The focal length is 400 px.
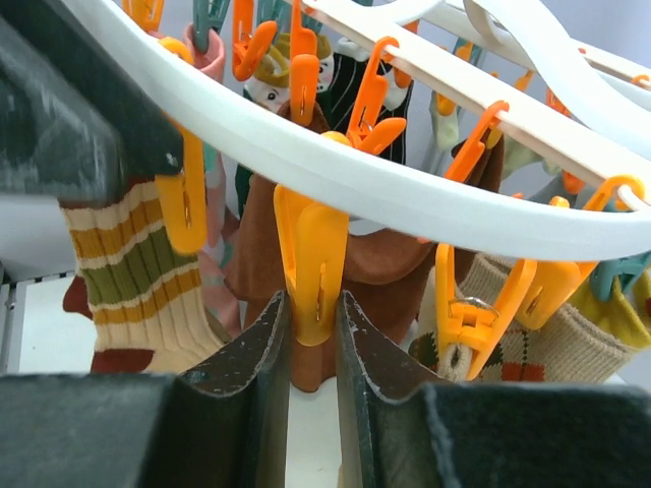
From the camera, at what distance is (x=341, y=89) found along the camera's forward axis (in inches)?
12.00

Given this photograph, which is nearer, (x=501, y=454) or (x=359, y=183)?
(x=501, y=454)

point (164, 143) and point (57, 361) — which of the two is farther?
point (57, 361)

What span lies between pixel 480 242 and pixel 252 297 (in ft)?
0.861

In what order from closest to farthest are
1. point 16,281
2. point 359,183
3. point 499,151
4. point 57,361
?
1. point 359,183
2. point 499,151
3. point 57,361
4. point 16,281

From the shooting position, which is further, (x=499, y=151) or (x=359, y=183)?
(x=499, y=151)

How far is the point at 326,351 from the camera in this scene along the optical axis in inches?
17.25

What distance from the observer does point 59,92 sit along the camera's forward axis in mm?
70

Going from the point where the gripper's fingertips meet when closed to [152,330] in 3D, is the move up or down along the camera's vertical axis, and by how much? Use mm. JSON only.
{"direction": "down", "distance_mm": 29}

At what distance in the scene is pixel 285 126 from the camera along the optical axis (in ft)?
0.322

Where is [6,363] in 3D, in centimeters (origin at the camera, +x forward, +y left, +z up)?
(44.4, 35.9, -13.1)

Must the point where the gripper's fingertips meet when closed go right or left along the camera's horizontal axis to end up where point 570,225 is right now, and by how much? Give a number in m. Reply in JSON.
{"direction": "right", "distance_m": 0.069}

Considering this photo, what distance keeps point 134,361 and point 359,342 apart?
0.200 m

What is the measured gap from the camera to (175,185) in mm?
135

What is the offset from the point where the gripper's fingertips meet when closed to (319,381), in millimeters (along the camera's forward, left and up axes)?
(303, 2, -132)

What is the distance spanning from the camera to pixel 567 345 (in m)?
0.176

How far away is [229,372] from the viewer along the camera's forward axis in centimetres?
7.7

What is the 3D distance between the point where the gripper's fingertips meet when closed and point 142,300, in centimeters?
12.2

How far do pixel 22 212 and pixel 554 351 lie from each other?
62.4cm

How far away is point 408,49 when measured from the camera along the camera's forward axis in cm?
19.1

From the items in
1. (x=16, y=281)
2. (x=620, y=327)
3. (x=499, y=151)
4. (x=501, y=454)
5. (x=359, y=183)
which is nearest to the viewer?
(x=501, y=454)

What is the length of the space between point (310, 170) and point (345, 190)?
0.010 metres

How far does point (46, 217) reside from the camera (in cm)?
54.4

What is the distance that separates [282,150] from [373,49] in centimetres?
13.3

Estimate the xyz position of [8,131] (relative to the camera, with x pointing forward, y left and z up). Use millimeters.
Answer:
(70, 56, 21)

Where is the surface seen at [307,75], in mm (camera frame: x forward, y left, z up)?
(234, 10, 101)

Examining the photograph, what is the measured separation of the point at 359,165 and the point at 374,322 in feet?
1.236
